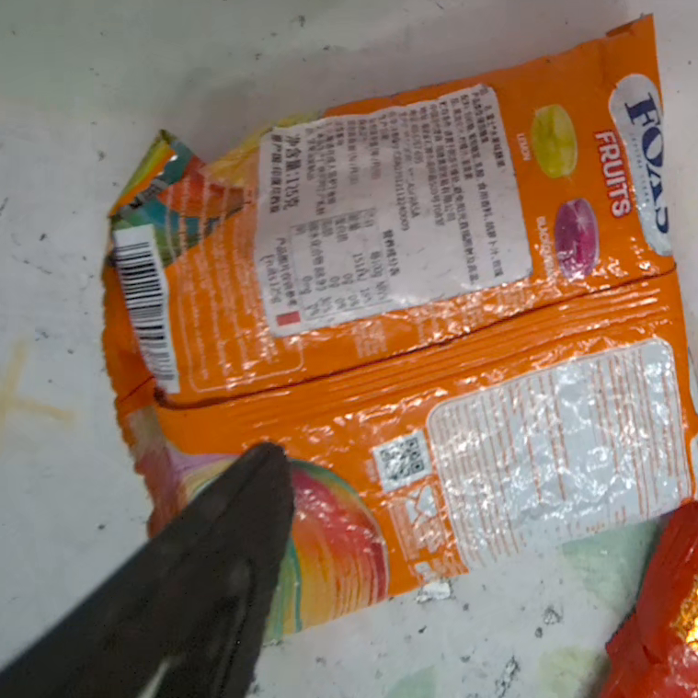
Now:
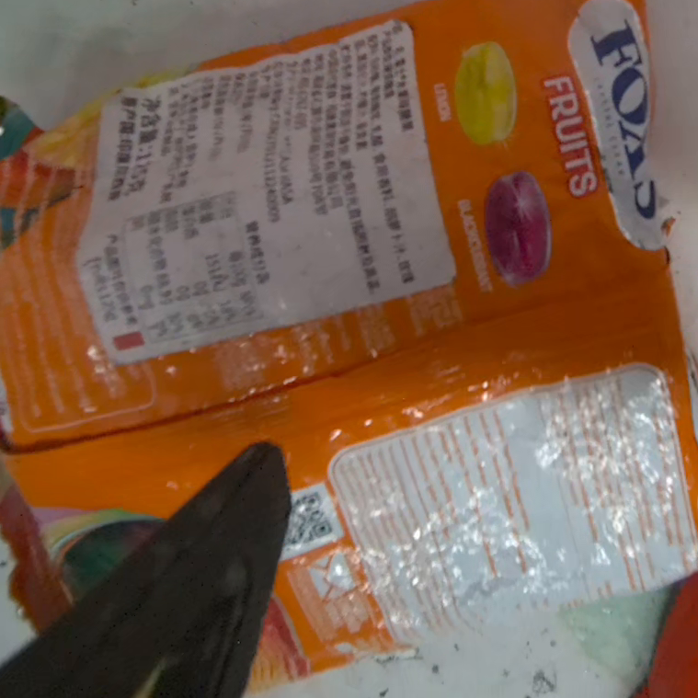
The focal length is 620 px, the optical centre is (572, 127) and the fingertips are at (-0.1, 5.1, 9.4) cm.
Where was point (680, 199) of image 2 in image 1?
[675, 222]
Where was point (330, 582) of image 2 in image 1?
[419, 510]
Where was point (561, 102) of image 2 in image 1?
[607, 149]
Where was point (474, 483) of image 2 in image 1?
[530, 430]
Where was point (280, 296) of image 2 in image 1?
[405, 285]
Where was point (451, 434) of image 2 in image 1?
[517, 392]
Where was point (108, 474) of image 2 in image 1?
[256, 423]
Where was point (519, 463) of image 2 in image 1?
[564, 414]
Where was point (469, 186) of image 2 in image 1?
[544, 207]
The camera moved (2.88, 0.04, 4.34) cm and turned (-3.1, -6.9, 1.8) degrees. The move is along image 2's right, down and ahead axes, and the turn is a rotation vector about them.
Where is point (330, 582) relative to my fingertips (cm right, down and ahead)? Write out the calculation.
Match in image 1: (419, 510)
Lens distortion: small
Corrected for the turn = (419, 510) rotated by (3.1, 6.9, -1.8) degrees = (511, 461)
Parallax in x = 511 − 330 = 181 px
Pixels from centre = 511 − 572 = -61 px
Depth = (focal length × move right − pixels from centre × move ahead) ÷ parallax = (620 × 2.88 − (-61) × 4.34) ÷ 181 = (1785.6 − (-264.74)) ÷ 181 = 2050.34 ÷ 181 = 11.3 cm
Right of the camera ≈ -4.4 cm
Down from the camera ≈ 7.7 cm
From the fingertips = (right, down, depth) − fingertips = (-4.4, 7.7, 11.3) − (-0.1, 5.1, 9.4) = (-4.3, 2.6, 1.9) cm
Would the fingertips close on that exact spot? no
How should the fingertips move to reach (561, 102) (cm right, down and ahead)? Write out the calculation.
Match in image 1: (607, 149)
Lens distortion: small
Corrected for the turn = (607, 149) rotated by (3.1, 6.9, -1.8) degrees = (683, 113)
Parallax in x = 683 − 561 = 122 px
Pixels from centre = 683 − 572 = 111 px
Depth = (focal length × move right − pixels from centre × move ahead) ÷ parallax = (620 × 2.88 − 111 × 4.34) ÷ 122 = (1785.6 − 481.74) ÷ 122 = 1303.86 ÷ 122 = 10.7 cm
Right of the camera = (x − centre x) × depth ÷ focal length = (561 − 572) × 10.7 ÷ 620 = -0.2 cm
Down from the camera = (y − centre y) × depth ÷ focal length = (102 − 127) × 10.7 ÷ 620 = -0.4 cm
From the fingertips = (right, down, depth) − fingertips = (-0.2, -0.4, 10.7) − (-0.1, 5.1, 9.4) = (-0.1, -5.5, 1.3) cm
Would the fingertips close on that exact spot? no
